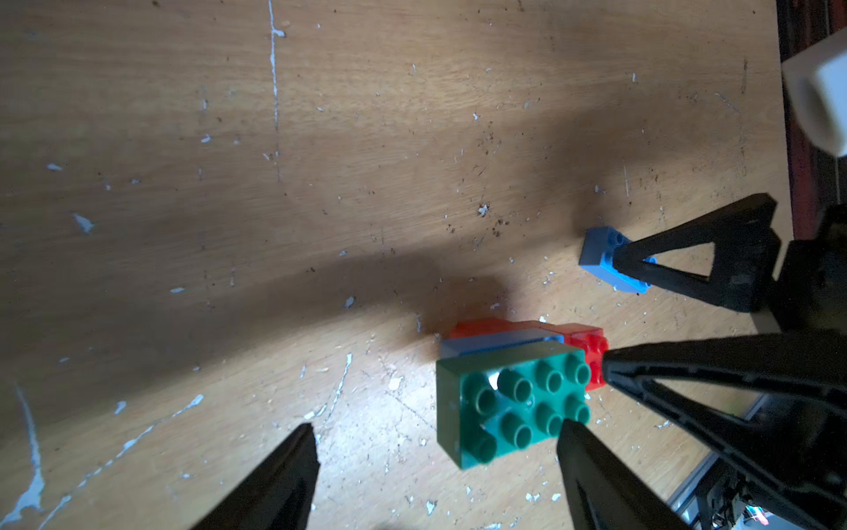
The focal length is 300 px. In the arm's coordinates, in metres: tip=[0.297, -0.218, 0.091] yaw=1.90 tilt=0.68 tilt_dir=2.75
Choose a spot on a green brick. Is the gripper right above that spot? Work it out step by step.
Green brick: pixel (508, 404)
Where the gripper would land: (364, 367)
Error right in the image ~ 0.040 m
Error up in the image ~ -0.001 m
Image right, in the arm's axes = (cos(yaw), sin(yaw)) = (cos(1.90), sin(1.90)) = (-0.323, 0.946)
Image up, in the arm's axes = (-sin(yaw), cos(yaw)) = (-0.946, -0.323)
Move = error right * image right + error up * image up = 0.040 * (-0.323, 0.946) + (-0.001) * (-0.946, -0.323) = (-0.012, 0.038) m
Goal = tip + move = (0.297, -0.218) + (-0.012, 0.038) = (0.285, -0.180) m
Distance to move = sqrt((-0.012)**2 + 0.038**2) = 0.040 m
Lined up (within 0.02 m)? 0.040 >= 0.02, so no
